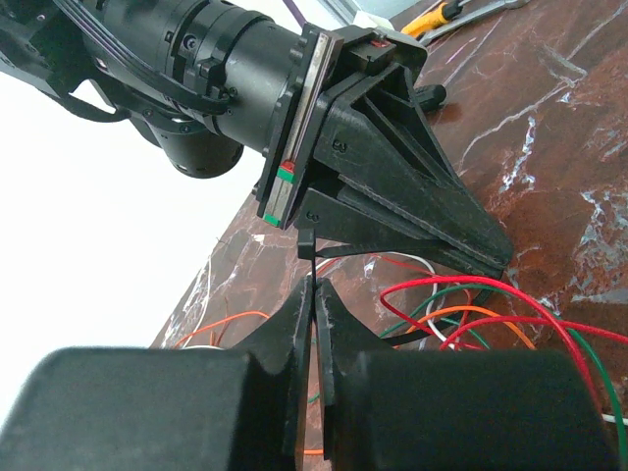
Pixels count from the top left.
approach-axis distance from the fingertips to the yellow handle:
33.6 cm.
